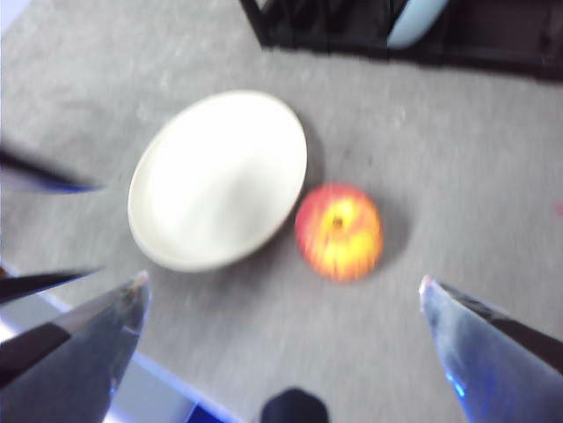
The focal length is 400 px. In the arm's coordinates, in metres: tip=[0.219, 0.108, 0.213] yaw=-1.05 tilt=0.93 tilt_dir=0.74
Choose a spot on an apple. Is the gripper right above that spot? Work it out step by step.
Apple: pixel (339, 231)
Where the gripper would land: (360, 375)
Gap right in the picture ≈ 0.000 m
Gap up in the picture ≈ 0.091 m
Picture right, in the arm's axes = (cos(yaw), sin(yaw)) = (cos(-1.05), sin(-1.05)) = (0.498, -0.867)
Picture up, in the arm's axes = (-sin(yaw), cos(yaw)) = (0.867, 0.498)
Move = gap right · picture right + gap up · picture up = 0.000 · (0.498, -0.867) + 0.091 · (0.867, 0.498) = (0.079, 0.045) m
Goal = tip + move = (0.219, 0.108) + (0.079, 0.045) = (0.298, 0.153) m
Distance to move = √(0.079² + 0.045²) = 0.091 m
Lined up (within 0.02 m)? 0.091 ≥ 0.02, so no
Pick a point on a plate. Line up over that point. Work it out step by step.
Plate: pixel (217, 180)
Where the gripper would land: (360, 375)
Gap right in the picture ≈ -0.138 m
Gap up in the picture ≈ 0.203 m
Picture right, in the arm's axes = (cos(yaw), sin(yaw)) = (cos(-1.05), sin(-1.05)) = (0.498, -0.867)
Picture up, in the arm's axes = (-sin(yaw), cos(yaw)) = (0.867, 0.498)
Move = gap right · picture right + gap up · picture up = -0.138 · (0.498, -0.867) + 0.203 · (0.867, 0.498) = (0.107, 0.221) m
Goal = tip + move = (0.219, 0.108) + (0.107, 0.221) = (0.326, 0.329) m
Distance to move = √(0.107² + 0.221²) = 0.246 m
Lined up already (within 0.02 m)? 0.246 ≥ 0.02, so no
